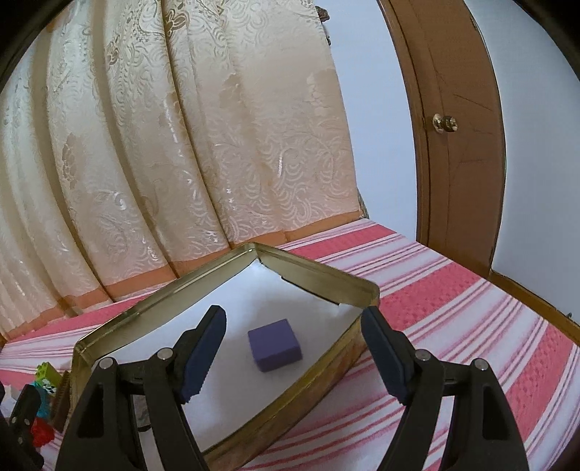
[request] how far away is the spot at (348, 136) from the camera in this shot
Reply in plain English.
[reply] The range from the camera to the spot at (348, 136) is 33.8 cm.
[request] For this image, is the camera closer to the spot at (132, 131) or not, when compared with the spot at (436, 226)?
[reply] Yes.
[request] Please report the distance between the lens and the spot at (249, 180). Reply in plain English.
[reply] From the lens, the spot at (249, 180) is about 31.6 cm away.
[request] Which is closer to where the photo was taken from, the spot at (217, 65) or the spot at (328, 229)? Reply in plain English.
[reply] In the comparison between the spot at (217, 65) and the spot at (328, 229), the closer to the camera is the spot at (217, 65).
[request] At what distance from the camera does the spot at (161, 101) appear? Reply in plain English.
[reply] The spot at (161, 101) is at a depth of 21.8 cm.
